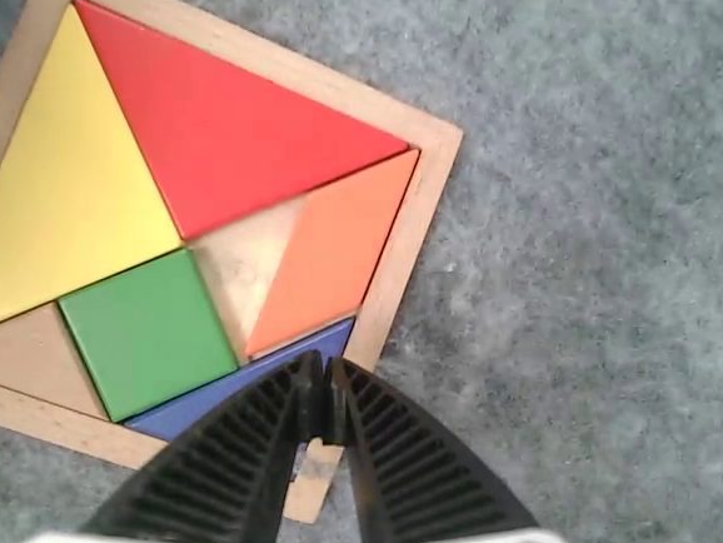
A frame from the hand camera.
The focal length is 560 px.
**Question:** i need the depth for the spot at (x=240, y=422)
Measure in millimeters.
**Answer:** 102

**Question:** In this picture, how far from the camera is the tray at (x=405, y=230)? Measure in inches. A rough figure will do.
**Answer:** 6

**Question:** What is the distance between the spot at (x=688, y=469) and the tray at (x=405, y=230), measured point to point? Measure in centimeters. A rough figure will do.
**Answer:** 12

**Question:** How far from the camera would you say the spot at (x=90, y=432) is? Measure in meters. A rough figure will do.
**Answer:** 0.15

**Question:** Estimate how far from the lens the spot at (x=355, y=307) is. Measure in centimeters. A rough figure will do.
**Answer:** 16

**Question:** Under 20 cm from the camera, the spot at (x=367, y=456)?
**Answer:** yep

